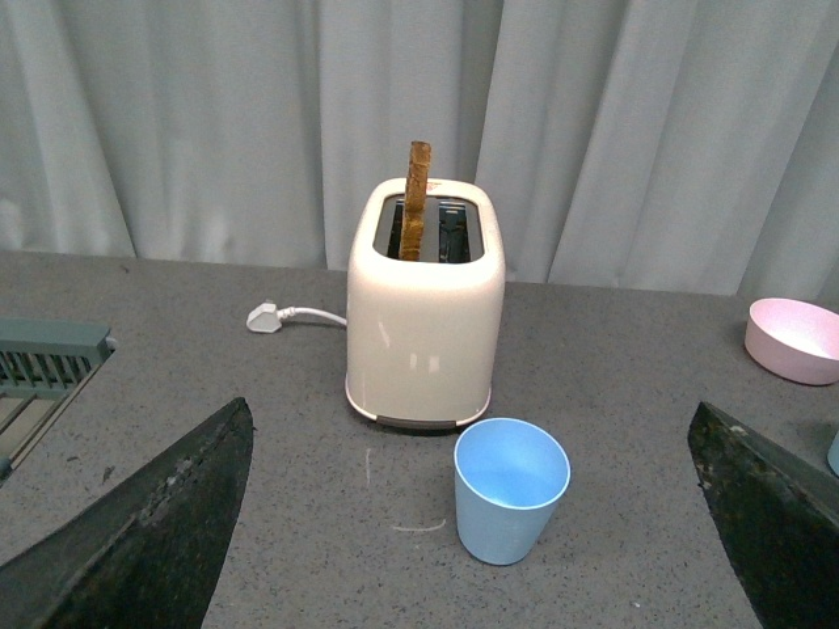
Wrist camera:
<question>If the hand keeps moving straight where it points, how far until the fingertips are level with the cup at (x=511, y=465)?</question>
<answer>about 213 mm</answer>
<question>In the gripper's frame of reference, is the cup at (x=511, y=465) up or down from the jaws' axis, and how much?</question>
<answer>225 mm down</answer>
